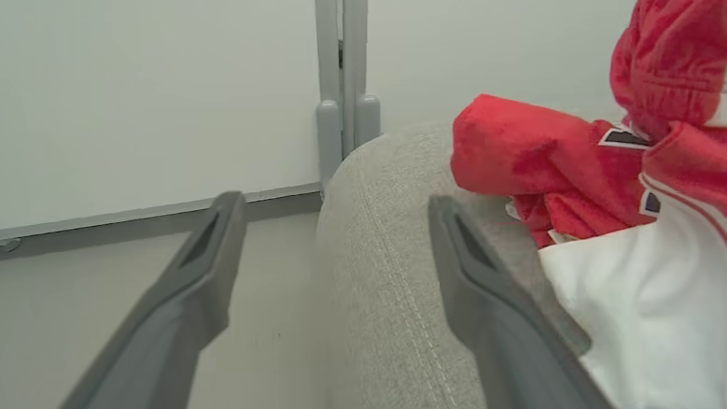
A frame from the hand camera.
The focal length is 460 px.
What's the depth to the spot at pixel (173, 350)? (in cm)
7.0 centimetres
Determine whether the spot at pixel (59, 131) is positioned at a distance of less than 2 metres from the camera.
Yes
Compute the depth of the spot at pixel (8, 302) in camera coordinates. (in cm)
67.8 centimetres
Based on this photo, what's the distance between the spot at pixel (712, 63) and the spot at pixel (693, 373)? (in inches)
4.5 inches
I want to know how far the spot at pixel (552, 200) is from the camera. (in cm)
25.6 centimetres
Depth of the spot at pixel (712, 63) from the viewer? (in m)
0.170 metres
